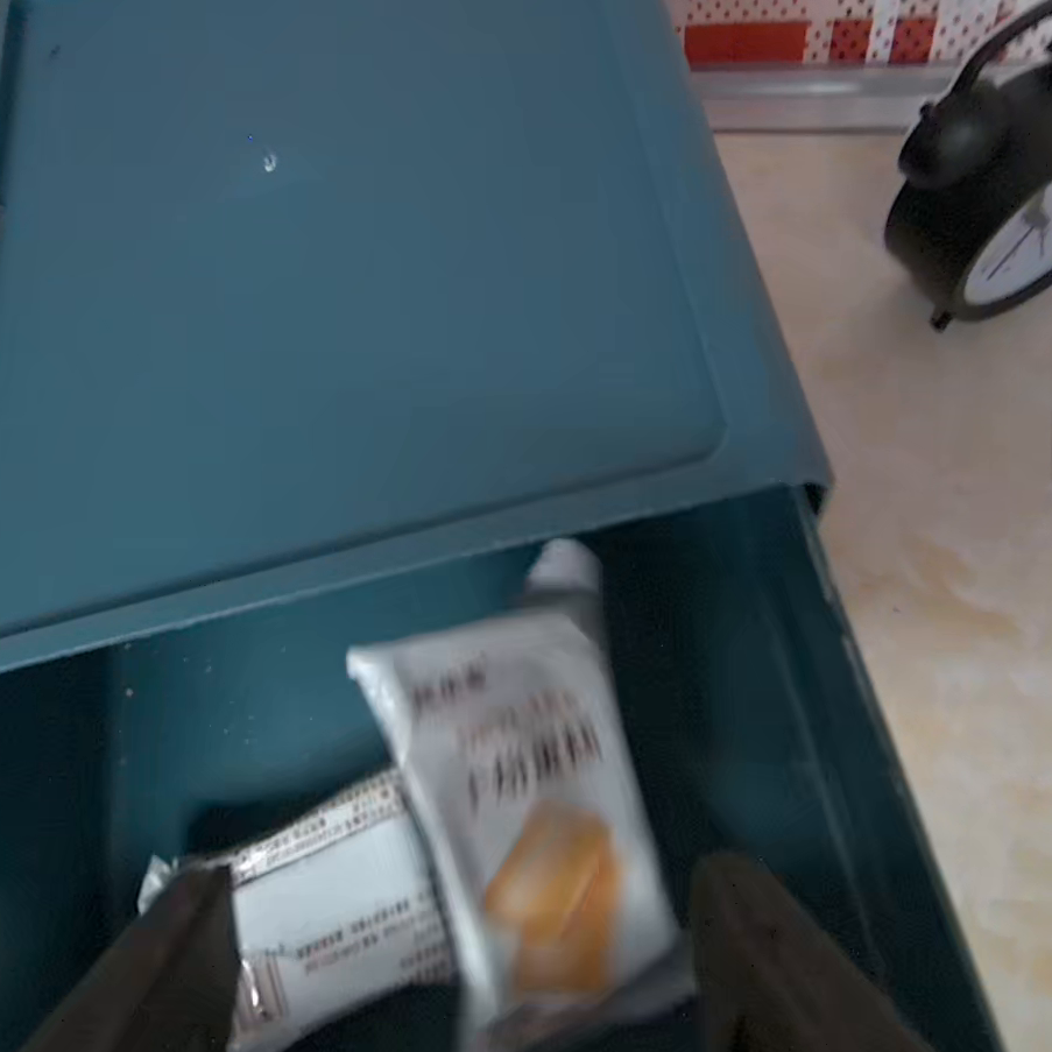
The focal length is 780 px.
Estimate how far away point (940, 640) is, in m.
0.307
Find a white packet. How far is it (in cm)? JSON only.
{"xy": [491, 698], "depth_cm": 17.5}
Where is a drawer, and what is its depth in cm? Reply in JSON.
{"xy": [94, 761], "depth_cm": 20.8}
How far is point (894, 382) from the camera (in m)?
0.349
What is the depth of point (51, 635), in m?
0.151
